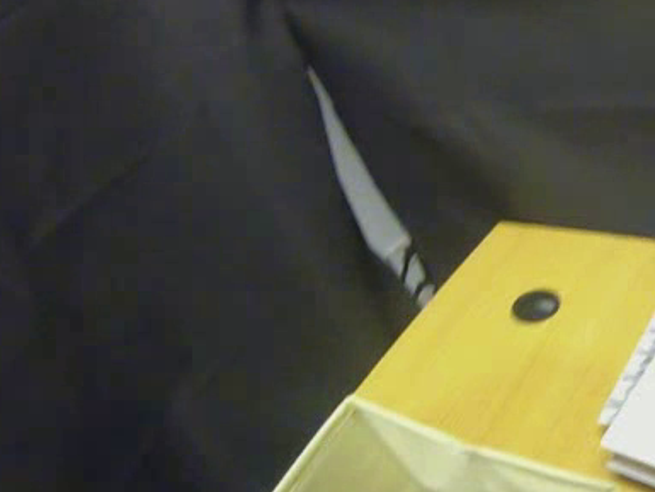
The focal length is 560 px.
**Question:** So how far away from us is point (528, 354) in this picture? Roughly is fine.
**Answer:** 21 inches

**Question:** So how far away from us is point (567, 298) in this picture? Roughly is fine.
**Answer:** 23 inches

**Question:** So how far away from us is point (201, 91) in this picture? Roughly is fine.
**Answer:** 32 inches

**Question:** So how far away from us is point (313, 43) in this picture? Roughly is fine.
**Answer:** 34 inches

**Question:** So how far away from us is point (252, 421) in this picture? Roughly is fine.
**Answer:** 36 inches

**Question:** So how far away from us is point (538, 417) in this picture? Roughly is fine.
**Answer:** 18 inches

